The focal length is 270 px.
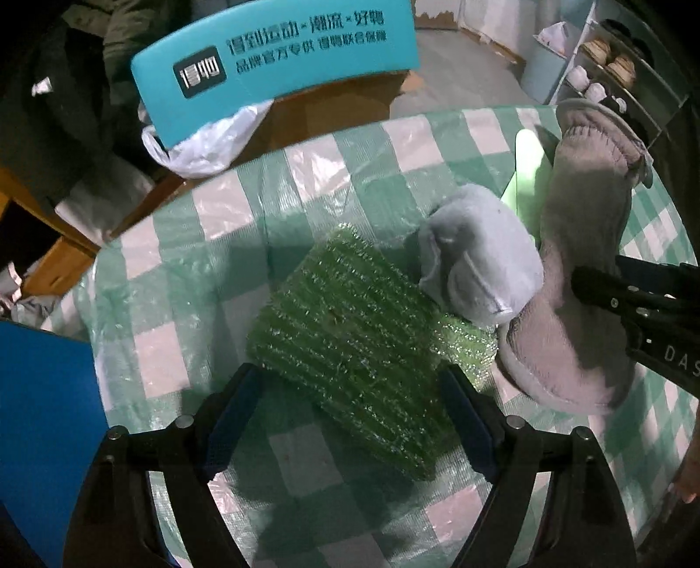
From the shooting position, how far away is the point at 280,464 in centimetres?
10.5

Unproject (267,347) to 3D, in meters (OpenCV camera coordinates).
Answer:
(-0.034, 0.022, 0.106)

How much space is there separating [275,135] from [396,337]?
0.322 m

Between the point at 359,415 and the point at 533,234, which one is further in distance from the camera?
the point at 533,234

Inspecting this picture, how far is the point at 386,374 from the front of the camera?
0.348 ft

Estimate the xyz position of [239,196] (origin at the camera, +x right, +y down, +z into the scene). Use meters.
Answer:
(-0.058, -0.052, 0.128)

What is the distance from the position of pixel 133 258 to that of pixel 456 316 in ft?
0.594

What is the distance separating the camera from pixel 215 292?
0.123m

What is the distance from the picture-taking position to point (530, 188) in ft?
0.459

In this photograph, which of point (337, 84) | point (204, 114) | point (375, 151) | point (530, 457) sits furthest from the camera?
point (337, 84)

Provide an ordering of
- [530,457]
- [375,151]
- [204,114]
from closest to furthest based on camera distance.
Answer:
1. [530,457]
2. [375,151]
3. [204,114]

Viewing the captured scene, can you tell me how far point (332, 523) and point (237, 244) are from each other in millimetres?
150

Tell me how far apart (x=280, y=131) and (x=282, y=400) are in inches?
12.96

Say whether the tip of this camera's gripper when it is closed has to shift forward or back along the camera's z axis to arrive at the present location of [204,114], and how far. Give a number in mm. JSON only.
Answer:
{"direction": "forward", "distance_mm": 87}

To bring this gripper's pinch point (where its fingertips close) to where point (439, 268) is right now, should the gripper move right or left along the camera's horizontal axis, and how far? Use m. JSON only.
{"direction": "right", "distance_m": 0.037}

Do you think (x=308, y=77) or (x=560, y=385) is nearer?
(x=560, y=385)

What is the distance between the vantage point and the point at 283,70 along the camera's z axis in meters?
0.215

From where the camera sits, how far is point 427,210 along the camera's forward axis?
135 mm

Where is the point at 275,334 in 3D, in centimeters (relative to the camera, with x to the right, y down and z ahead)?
(-3.0, 1.7, 10.7)

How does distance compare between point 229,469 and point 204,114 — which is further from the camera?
point 204,114

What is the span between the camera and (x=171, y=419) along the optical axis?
0.339 feet

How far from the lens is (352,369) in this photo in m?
0.105

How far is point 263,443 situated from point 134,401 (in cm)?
7.7

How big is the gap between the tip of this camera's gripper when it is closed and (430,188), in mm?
105

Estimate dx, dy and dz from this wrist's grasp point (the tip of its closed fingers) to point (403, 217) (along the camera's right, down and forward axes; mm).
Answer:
(29, -75, 4)

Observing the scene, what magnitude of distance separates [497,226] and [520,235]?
0.048ft

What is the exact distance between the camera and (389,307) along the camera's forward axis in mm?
115
